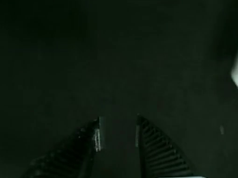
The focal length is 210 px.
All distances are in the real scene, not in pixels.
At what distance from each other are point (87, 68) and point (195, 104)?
0.367ft

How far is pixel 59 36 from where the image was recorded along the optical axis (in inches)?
7.64

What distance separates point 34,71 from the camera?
206mm

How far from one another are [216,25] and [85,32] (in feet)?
0.378

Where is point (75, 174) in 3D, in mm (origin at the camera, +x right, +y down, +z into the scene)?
(-18, 36, 87)

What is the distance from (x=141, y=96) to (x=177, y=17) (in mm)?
78

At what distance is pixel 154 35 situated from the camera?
19.0 centimetres

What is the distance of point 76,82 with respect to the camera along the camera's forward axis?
207 millimetres

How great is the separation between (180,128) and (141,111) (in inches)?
1.79

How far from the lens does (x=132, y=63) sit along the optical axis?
0.651 ft

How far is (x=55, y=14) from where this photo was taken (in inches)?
7.42

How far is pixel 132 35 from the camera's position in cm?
19.0

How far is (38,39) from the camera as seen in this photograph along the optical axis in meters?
0.196

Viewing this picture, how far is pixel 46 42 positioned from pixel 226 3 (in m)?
0.160

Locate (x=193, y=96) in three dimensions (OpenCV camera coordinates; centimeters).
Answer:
(7.3, 0.7, 20.5)

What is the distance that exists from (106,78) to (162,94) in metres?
0.057

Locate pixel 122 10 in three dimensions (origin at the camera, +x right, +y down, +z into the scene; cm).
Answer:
(0.3, -6.8, 18.5)

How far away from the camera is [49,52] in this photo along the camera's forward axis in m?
0.199
